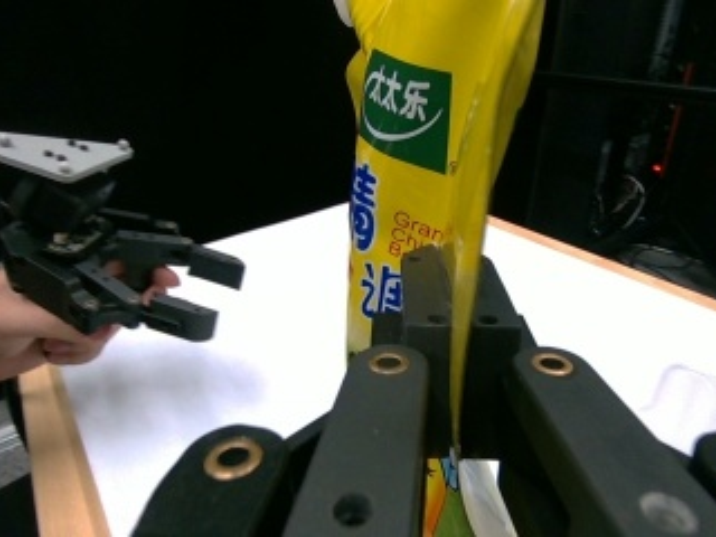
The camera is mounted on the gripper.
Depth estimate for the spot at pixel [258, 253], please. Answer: approx. 614 mm
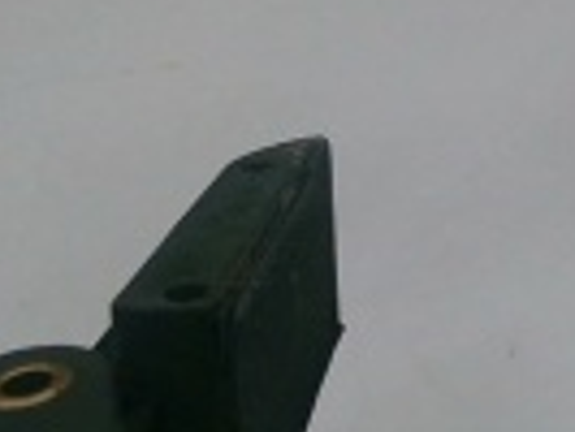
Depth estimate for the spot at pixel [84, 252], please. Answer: approx. 255 mm
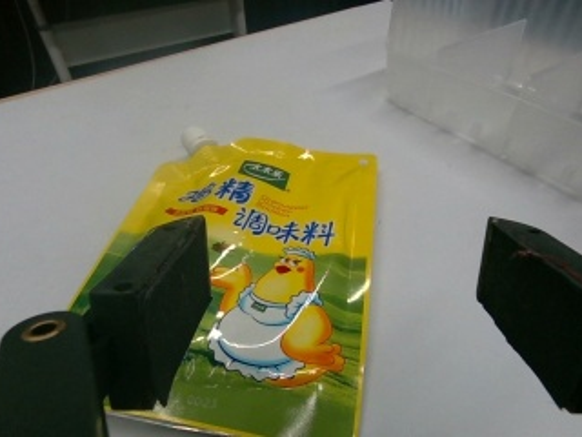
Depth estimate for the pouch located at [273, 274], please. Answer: approx. 207 mm
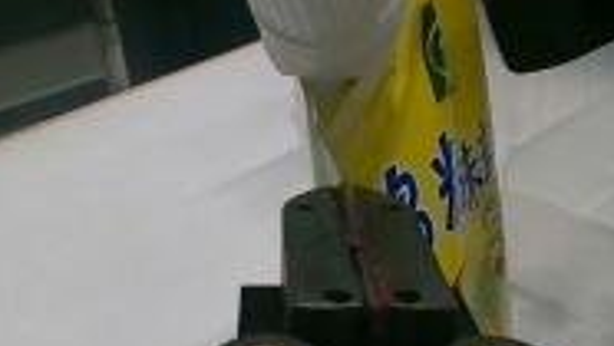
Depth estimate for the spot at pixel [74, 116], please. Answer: approx. 543 mm
